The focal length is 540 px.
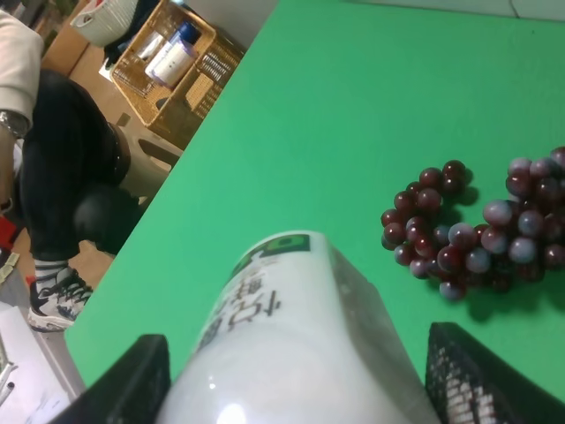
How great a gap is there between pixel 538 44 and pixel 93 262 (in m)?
2.20

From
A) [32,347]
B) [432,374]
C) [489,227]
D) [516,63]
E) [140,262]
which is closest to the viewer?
[432,374]

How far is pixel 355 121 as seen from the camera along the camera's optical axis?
60.2cm

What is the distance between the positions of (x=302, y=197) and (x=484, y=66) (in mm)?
227

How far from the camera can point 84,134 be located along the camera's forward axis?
1.37 m

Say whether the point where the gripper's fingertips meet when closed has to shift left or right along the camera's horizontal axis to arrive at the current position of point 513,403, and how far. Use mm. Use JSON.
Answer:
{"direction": "right", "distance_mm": 33}

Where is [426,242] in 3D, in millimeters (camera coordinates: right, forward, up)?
(110, 415, -22)

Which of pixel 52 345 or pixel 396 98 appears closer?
pixel 396 98

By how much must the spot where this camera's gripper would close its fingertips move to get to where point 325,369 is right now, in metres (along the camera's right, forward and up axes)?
(0.005, -0.025, 0.002)

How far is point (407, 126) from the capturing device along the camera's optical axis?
1.807ft

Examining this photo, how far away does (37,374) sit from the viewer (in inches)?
61.95

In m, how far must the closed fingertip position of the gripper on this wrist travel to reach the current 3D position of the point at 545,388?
0.31

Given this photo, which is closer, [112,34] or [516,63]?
[516,63]

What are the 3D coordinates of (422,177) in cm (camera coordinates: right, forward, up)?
(12.1, 47.1, 3.1)

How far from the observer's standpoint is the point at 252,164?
0.69 metres

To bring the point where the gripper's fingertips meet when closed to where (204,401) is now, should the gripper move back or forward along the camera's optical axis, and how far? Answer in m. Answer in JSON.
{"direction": "back", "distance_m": 0.027}

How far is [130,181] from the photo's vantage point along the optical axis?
5.487 feet

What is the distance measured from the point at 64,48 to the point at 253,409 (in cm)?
458.6

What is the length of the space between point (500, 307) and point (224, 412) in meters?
0.36

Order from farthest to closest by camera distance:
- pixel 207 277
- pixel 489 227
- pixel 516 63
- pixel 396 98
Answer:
pixel 207 277
pixel 396 98
pixel 516 63
pixel 489 227

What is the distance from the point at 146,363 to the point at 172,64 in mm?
1506

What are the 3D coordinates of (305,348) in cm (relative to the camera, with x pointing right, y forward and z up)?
(0.4, 9.8, -2.5)

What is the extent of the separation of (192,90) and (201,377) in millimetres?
1279

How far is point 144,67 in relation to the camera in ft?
5.45

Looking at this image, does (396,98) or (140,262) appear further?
(140,262)

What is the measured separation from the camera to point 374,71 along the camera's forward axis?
24.29 inches

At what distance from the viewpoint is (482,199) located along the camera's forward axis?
18.05 inches
